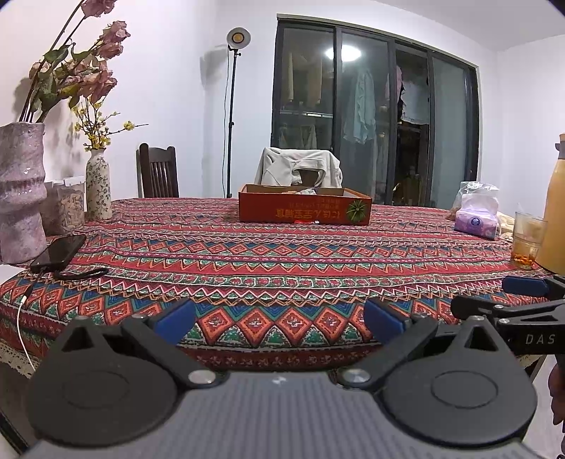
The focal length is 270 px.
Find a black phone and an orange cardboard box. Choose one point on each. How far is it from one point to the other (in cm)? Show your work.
Black phone: at (57, 255), depth ~ 30.9 cm
Orange cardboard box: at (261, 204), depth ~ 59.6 cm
Gap across the image ~ 32.8 cm
Depth gap = 59.6 - 30.9 = 28.7 cm
Distance = sqrt(gap across the image**2 + depth gap**2) = sqrt(32.8**2 + 28.7**2) = 43.6 cm
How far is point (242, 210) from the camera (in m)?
0.597
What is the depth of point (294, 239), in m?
0.487
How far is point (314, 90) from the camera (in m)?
2.129
